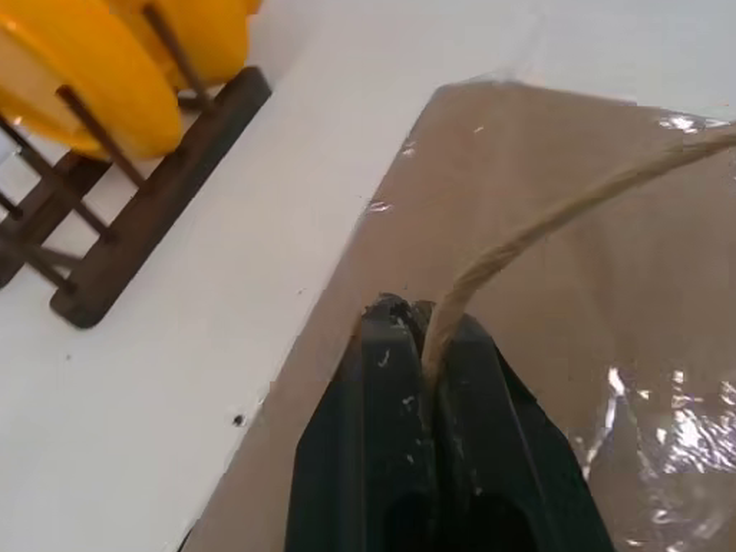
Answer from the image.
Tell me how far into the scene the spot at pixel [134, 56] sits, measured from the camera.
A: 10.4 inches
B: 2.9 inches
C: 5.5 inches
A
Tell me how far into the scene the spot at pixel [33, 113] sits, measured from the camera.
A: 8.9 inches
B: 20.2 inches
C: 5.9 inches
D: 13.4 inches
D
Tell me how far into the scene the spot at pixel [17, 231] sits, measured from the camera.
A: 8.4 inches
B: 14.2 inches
B
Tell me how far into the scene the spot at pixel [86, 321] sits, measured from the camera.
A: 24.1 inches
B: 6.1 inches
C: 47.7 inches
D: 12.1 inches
D
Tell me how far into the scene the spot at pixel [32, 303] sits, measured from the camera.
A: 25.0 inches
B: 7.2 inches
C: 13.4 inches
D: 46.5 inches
C
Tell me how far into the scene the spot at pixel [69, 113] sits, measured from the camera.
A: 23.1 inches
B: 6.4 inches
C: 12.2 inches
C
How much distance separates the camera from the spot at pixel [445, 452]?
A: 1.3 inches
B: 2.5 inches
B
